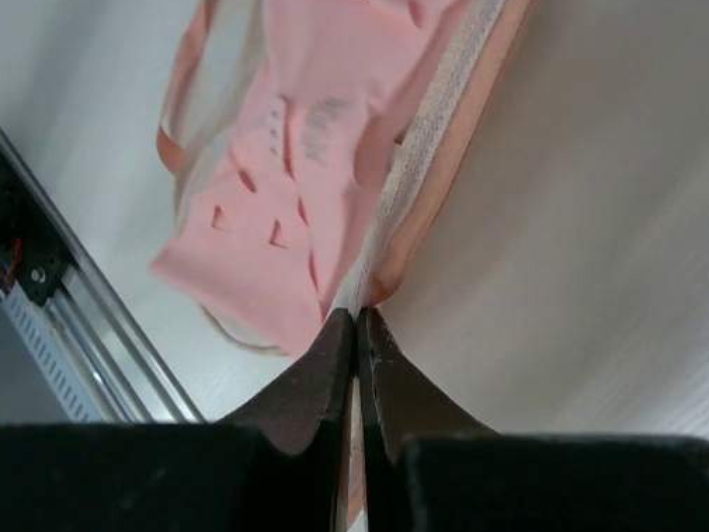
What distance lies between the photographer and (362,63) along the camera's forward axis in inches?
11.04

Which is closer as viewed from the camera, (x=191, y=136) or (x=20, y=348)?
(x=191, y=136)

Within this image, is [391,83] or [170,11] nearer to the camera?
[391,83]

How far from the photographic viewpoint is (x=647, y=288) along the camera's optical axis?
0.262 metres

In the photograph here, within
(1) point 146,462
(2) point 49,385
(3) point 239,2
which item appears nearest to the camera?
(1) point 146,462

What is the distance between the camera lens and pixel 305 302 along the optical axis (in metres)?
0.314

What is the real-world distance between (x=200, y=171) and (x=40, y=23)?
0.291 meters

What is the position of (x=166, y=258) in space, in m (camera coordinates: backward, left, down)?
(-0.385, 0.130, -0.005)

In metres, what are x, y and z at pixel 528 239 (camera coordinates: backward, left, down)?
(-0.291, -0.093, -0.014)

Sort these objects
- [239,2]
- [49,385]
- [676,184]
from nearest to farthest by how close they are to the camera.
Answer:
1. [676,184]
2. [239,2]
3. [49,385]

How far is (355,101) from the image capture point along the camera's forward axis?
27.9 centimetres

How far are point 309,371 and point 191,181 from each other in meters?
0.326

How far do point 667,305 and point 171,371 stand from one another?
0.357 m

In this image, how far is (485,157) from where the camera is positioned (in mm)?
301

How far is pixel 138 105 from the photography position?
17.79 inches

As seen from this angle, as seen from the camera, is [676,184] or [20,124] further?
[20,124]

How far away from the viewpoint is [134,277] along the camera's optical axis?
0.466 meters

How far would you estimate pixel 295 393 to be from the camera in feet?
0.290

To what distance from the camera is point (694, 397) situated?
0.837 feet

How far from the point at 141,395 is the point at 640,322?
1.266 ft

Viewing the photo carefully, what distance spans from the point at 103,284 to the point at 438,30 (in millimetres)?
370

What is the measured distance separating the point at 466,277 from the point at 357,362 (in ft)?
0.701

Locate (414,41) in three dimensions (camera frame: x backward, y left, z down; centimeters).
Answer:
(-26.5, -3.0, -11.1)
